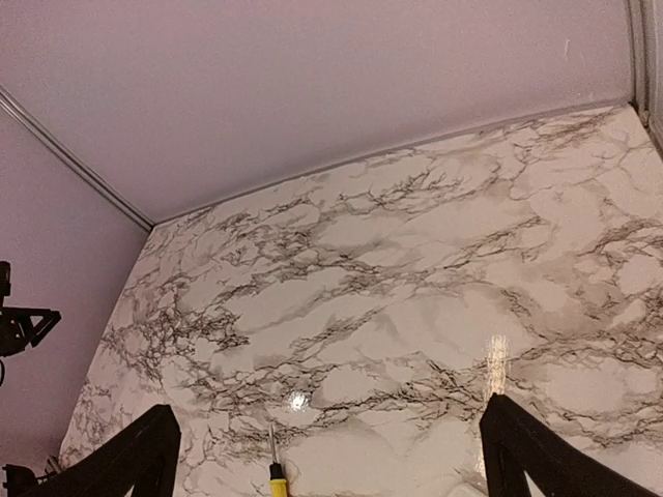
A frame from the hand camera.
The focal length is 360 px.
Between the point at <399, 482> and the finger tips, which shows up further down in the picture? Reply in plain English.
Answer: In the picture, the point at <399, 482> appears further down.
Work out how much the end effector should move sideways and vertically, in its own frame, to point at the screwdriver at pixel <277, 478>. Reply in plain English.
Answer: The sideways and vertical offset from the gripper's axis to the screwdriver at pixel <277, 478> is 2.0in to the left and 10.8in down.
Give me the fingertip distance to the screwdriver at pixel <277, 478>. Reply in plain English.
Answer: The screwdriver at pixel <277, 478> sits 11.9in from the gripper's fingertips.
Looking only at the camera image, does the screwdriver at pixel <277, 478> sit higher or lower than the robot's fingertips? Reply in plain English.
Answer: In the camera image, the screwdriver at pixel <277, 478> appears lower than the robot's fingertips.
